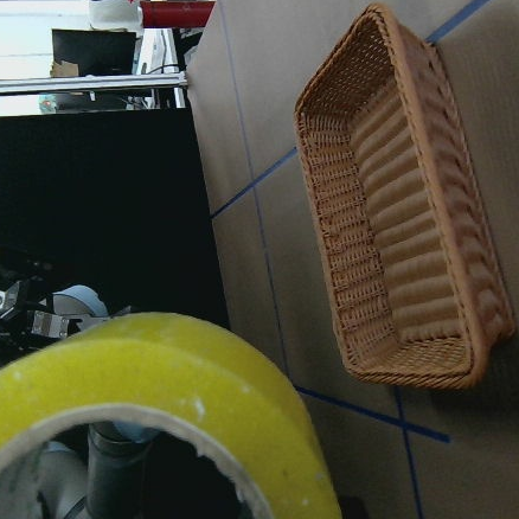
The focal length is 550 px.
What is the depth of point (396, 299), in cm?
62.5
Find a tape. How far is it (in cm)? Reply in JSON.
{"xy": [174, 373], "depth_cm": 11.1}
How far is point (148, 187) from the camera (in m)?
1.45
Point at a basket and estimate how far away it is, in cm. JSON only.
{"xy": [422, 312], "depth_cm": 57.9}
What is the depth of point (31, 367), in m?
0.11
